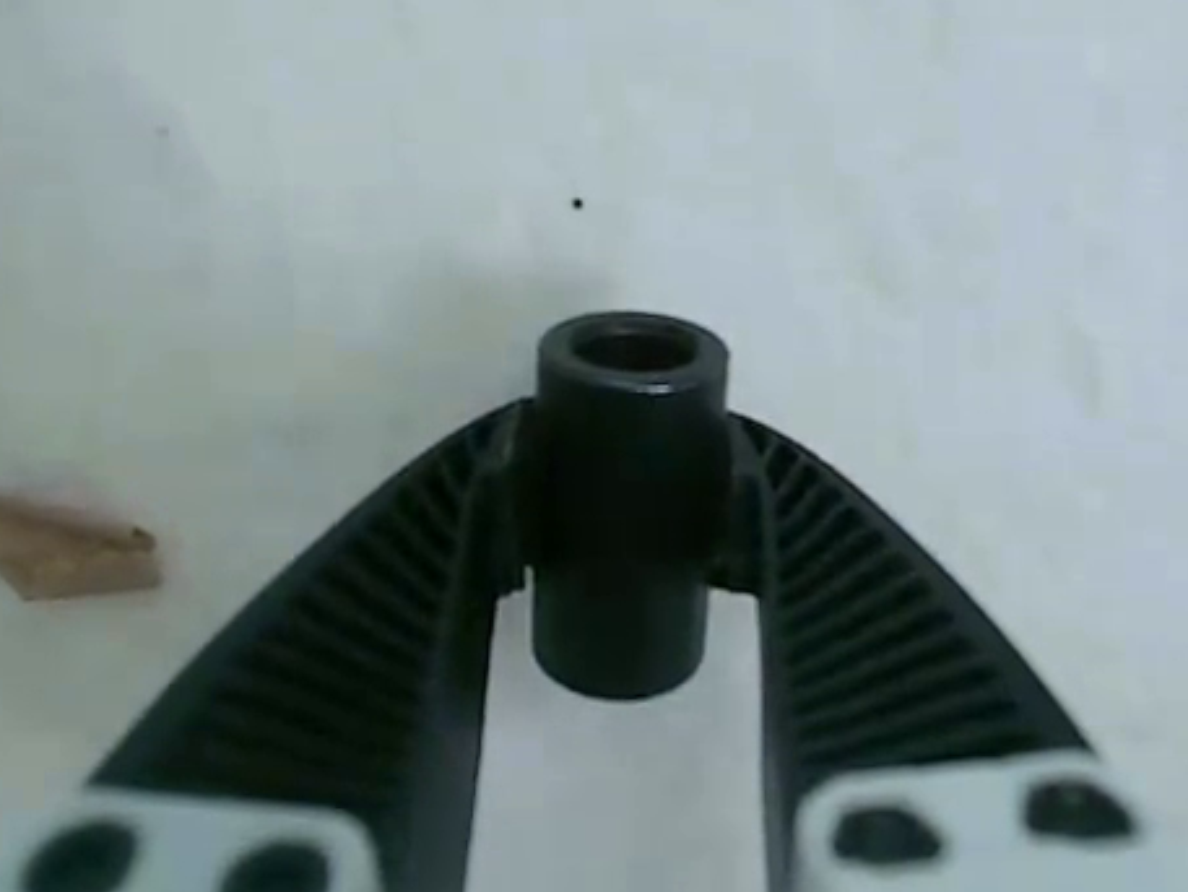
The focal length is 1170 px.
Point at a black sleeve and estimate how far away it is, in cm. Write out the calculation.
Location: (622, 529)
Edges: (620, 312), (636, 696)
Size in the image = √((636 - 620)² + (696 - 312)²) = 384 px
Real size ≈ 4.0 cm
Depth = focal length × real size / size in the image = 1170 × 4.0 / 384 = 12.2 cm
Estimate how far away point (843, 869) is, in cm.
7.3
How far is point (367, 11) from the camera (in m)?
0.129
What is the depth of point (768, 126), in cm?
13.2
